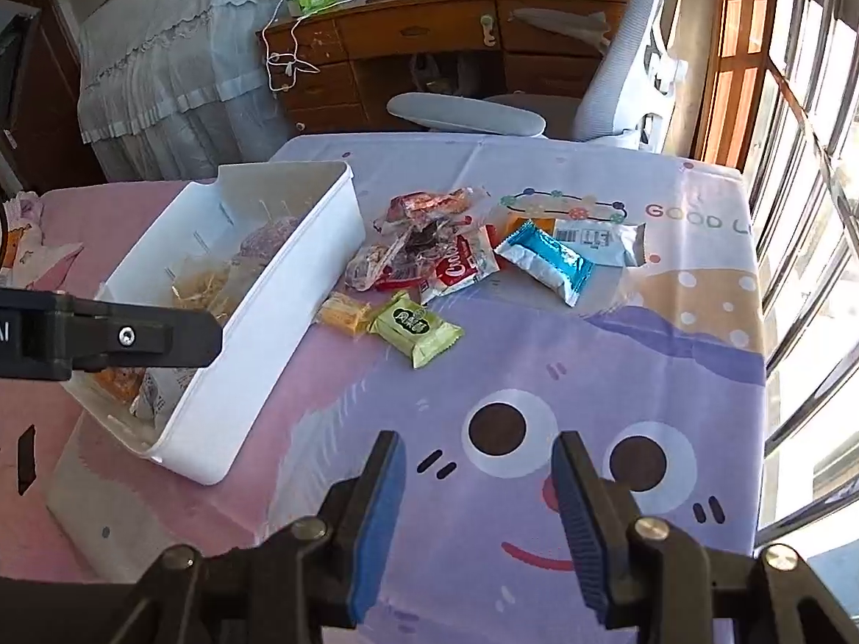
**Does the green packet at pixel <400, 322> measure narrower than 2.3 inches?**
Yes.

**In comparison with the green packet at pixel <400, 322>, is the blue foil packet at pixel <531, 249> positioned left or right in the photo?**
Right.

